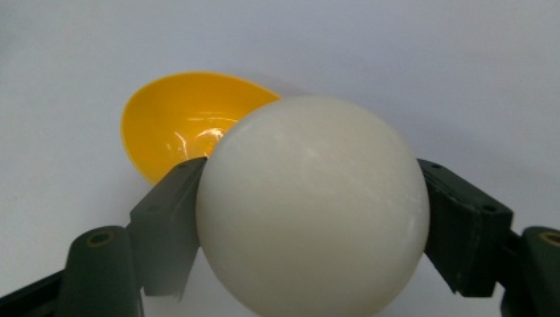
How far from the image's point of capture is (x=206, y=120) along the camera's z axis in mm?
188

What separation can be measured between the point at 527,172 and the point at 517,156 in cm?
1.1

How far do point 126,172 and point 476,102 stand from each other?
26.0 cm

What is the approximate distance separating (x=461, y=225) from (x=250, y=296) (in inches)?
2.06

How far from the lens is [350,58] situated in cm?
22.4

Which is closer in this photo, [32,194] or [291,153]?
[291,153]

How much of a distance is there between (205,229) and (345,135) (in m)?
0.042

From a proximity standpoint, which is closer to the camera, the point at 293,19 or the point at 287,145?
the point at 287,145

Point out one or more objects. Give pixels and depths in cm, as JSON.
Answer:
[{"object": "ball", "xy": [311, 209], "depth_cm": 6.4}]

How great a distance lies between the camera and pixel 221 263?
0.069 metres

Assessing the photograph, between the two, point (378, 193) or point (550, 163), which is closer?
point (378, 193)

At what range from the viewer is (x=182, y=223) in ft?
0.232

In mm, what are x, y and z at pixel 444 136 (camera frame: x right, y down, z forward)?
(112, -15, 194)

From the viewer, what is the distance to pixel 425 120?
0.200 m

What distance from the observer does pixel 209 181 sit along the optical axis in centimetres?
7.4

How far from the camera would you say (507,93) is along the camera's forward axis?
0.198m

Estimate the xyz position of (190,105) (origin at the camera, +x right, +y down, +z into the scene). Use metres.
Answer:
(-0.056, -0.034, 0.183)

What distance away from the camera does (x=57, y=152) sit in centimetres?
23.3
